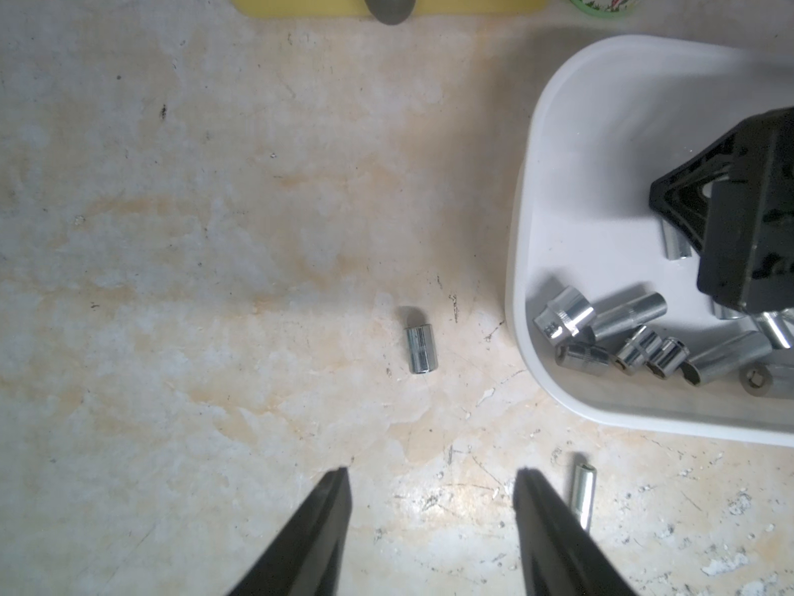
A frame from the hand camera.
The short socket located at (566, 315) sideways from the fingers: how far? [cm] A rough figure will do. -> right: 7
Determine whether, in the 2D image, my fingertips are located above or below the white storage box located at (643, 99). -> below
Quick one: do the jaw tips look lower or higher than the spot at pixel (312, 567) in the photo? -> higher
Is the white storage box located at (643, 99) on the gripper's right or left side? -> right
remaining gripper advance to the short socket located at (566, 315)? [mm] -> 102
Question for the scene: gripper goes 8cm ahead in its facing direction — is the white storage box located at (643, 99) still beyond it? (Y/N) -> Y
